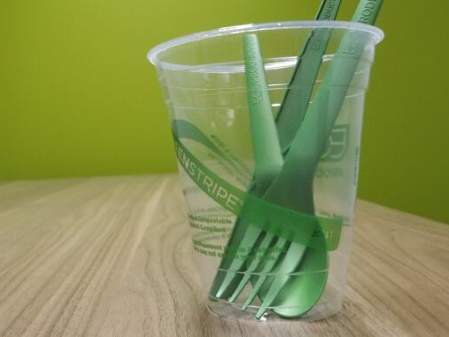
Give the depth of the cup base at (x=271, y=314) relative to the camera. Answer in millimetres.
about 380 millimetres

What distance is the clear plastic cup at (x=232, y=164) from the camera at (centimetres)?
about 39.4 centimetres

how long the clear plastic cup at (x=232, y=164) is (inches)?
about 4.9 inches

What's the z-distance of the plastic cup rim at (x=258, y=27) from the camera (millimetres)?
about 382 millimetres

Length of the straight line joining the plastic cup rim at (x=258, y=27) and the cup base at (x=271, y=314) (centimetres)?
about 12.0 centimetres

